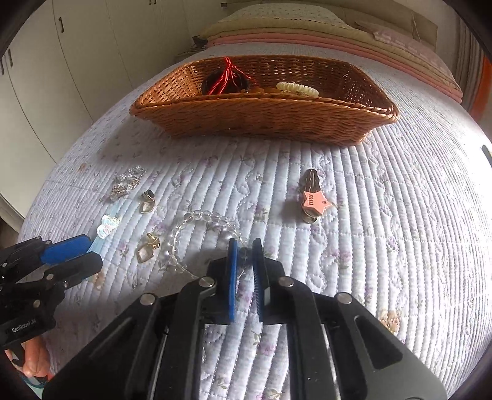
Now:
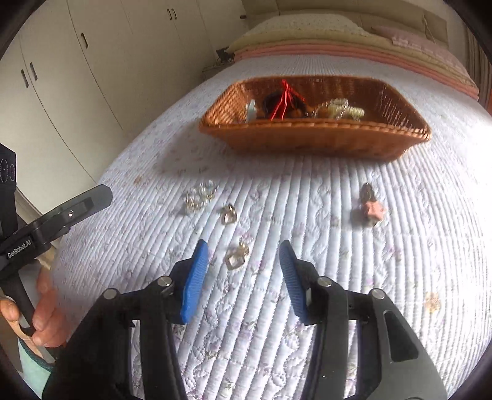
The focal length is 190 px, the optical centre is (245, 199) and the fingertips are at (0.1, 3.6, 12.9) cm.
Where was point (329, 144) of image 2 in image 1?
[264, 122]
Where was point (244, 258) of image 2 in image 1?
[152, 251]
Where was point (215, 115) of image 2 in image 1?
[152, 96]
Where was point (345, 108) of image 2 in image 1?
[294, 86]
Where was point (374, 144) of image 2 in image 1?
[323, 123]
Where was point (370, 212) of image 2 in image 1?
[307, 204]
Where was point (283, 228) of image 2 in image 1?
[199, 219]
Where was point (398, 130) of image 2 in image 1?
[352, 105]
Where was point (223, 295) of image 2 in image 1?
[131, 290]
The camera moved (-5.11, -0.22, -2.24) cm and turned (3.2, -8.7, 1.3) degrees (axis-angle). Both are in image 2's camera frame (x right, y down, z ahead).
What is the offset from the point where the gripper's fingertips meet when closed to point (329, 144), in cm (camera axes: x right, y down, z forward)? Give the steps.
In image 1: (264, 122)
Lens distortion: too large to triangulate
Depth: about 19.4 cm
Right of the camera: about 9.5 cm
Down from the camera: about -6.3 cm
Offset = (right, down, depth) - fingertips = (9.5, -6.3, 19.4) - (0.1, 3.6, 12.9) = (9.4, -9.9, 6.5) cm
Is that point where the fingertips would close? no
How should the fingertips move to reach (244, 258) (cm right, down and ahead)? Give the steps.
In image 1: (152, 251)
Lens distortion: too large to triangulate
Depth: about 16.8 cm
Right of the camera = (x - centre x) * depth / focal length = (244 - 245) * 16.8 / 190 = -0.1 cm
Down from the camera = (y - centre y) * depth / focal length = (258 - 199) * 16.8 / 190 = 5.2 cm
Offset = (right, down, depth) - fingertips = (-0.1, 5.2, 16.8) - (0.1, 3.6, 12.9) = (-0.2, 1.6, 3.9) cm
Is that point where the fingertips would close? no
